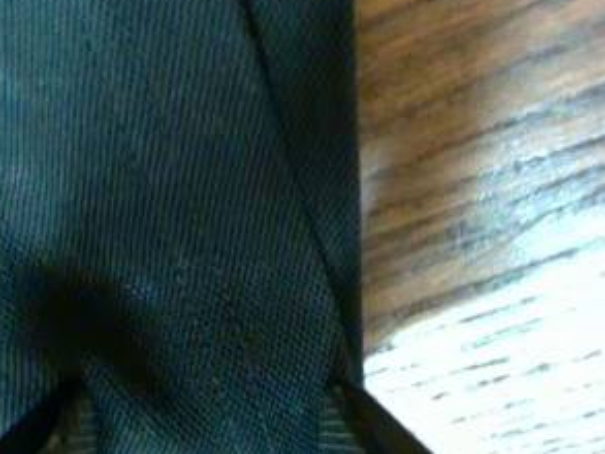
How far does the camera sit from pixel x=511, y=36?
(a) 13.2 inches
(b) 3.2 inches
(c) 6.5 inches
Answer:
b
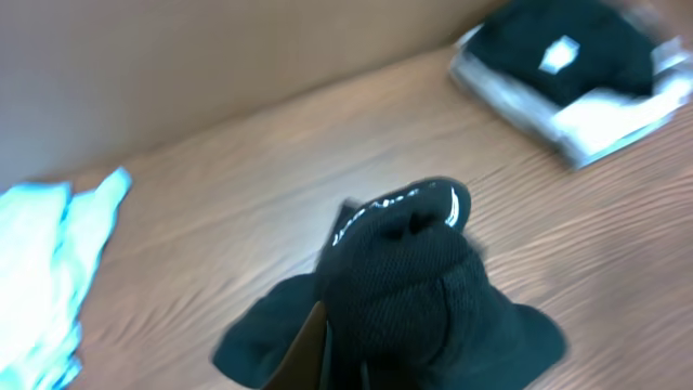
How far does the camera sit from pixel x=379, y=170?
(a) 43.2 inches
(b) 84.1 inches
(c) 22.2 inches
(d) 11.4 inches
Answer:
c
